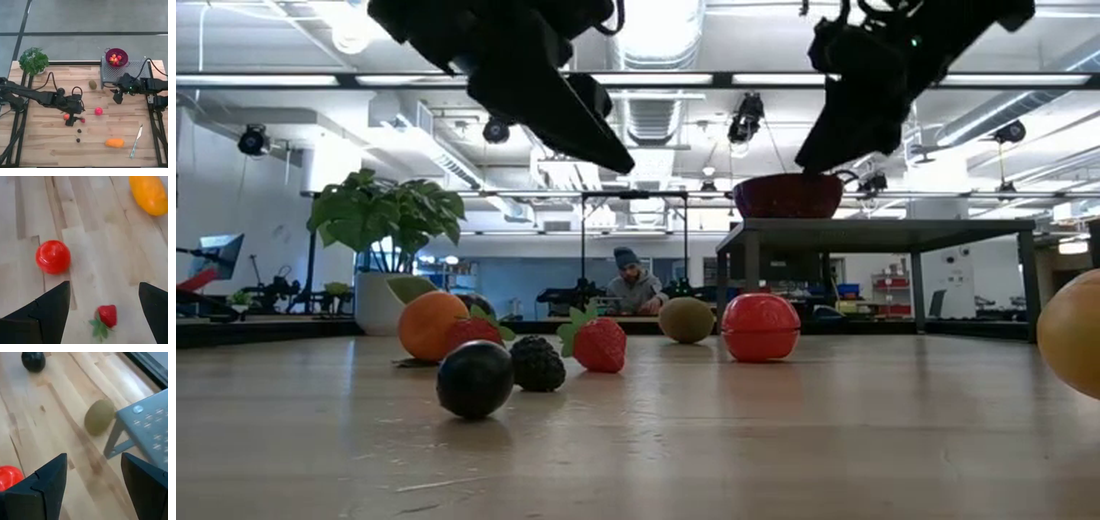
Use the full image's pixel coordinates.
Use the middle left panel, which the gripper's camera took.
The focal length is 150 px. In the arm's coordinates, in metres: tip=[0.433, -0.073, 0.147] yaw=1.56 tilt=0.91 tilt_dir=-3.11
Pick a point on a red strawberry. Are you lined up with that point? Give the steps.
Red strawberry: pixel (106, 315)
Spot straight below the gripper: (103, 317)
Offset right in the image ≈ 0.004 m
Offset up in the image ≈ 0.002 m
Image right, in the arm's axes = (cos(yaw), sin(yaw)) = (cos(1.56), sin(1.56)) = (0.011, 1.000)
Image up, in the arm's axes = (-sin(yaw), cos(yaw)) = (-1.000, 0.011)
Move = offset right × image right + offset up × image up = 0.004 × (0.011, 1.000) + 0.002 × (-1.000, 0.011) = (-0.002, 0.004) m
Target = tip + move = (0.433, -0.073) + (-0.002, 0.004) = (0.431, -0.069) m
Length of the move = √((-0.002)² + 0.004²) = 0.004 m
Lined up (within 0.02 m)? 0.004 < 0.02, so yes
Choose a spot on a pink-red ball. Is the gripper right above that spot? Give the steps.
Pink-red ball: pixel (53, 256)
Spot straight below the gripper: (103, 317)
Offset right in the image ≈ -0.071 m
Offset up in the image ≈ 0.083 m
Image right, in the arm's axes = (cos(yaw), sin(yaw)) = (cos(1.56), sin(1.56)) = (0.011, 1.000)
Image up, in the arm's axes = (-sin(yaw), cos(yaw)) = (-1.000, 0.011)
Move = offset right × image right + offset up × image up = -0.071 × (0.011, 1.000) + 0.083 × (-1.000, 0.011) = (-0.084, -0.070) m
Target = tip + move = (0.433, -0.073) + (-0.084, -0.070) = (0.349, -0.143) m
Length of the move = √((-0.084)² + (-0.070)²) = 0.109 m
Lined up (within 0.02 m)? 0.109 ≥ 0.02, so no
